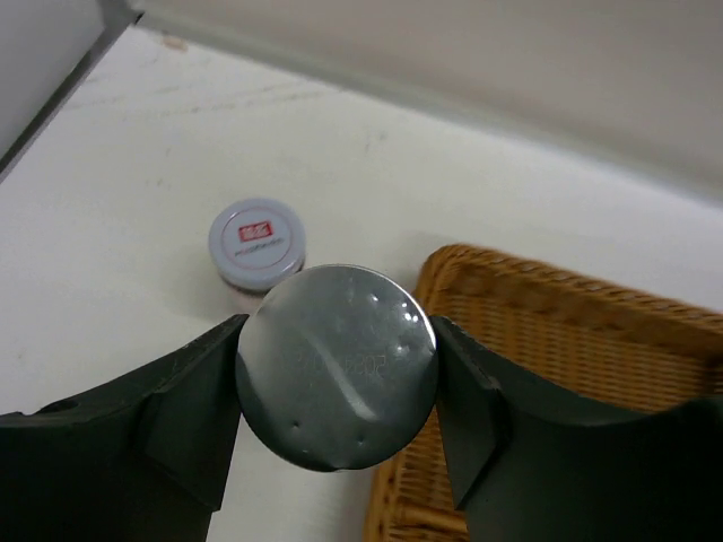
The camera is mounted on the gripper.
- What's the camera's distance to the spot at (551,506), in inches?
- Looks like 2.4 inches.
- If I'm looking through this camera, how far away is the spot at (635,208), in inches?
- Depth: 17.5 inches.
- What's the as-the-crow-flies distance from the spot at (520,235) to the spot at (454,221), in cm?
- It comes to 6.4 centimeters.
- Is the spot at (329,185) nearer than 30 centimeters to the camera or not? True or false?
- False
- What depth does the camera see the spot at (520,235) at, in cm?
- I'd estimate 41.7 centimeters.
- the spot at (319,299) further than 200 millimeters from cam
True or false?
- False
